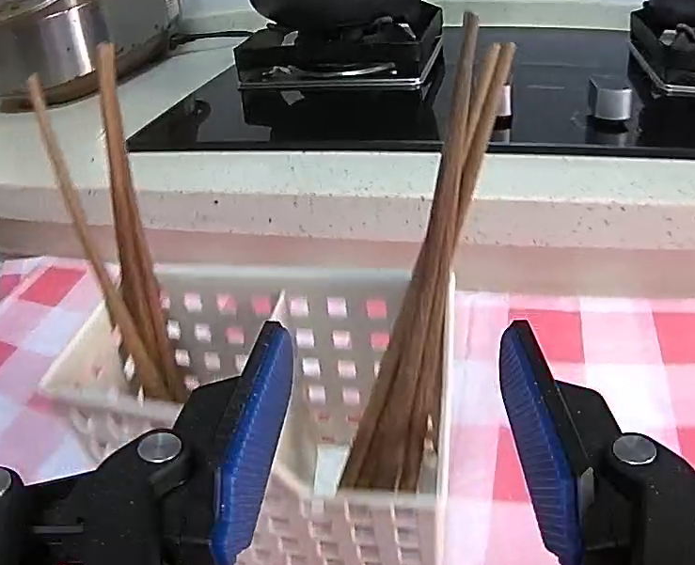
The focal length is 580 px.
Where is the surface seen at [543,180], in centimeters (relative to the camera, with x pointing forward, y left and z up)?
(39.9, -14.1, 7.2)

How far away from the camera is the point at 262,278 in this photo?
9.75 inches

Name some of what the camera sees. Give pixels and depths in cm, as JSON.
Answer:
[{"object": "white holder", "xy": [337, 517], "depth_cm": 20.9}, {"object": "black stove", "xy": [539, 130], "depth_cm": 45.5}]

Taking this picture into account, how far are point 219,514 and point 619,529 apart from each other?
5.3cm

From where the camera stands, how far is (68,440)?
0.37 metres

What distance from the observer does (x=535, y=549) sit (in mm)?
272

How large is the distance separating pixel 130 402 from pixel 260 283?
0.268ft

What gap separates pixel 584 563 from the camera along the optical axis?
0.07 meters

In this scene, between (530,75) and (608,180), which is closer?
(608,180)

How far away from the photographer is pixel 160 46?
814mm

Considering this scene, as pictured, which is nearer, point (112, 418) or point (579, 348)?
point (112, 418)

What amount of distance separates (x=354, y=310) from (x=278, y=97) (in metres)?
0.41

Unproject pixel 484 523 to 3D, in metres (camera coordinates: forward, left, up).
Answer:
(0.291, -0.071, -0.133)

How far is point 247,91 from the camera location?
625 millimetres

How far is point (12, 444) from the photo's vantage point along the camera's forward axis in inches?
14.29

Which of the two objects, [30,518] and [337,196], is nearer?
[30,518]

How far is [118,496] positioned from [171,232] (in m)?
0.45

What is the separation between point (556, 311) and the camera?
0.42 metres
